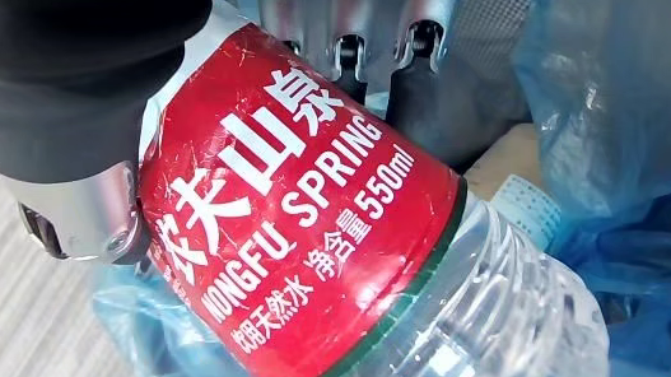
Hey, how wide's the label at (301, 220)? 5.5 cm
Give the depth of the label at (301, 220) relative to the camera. 6.7 cm
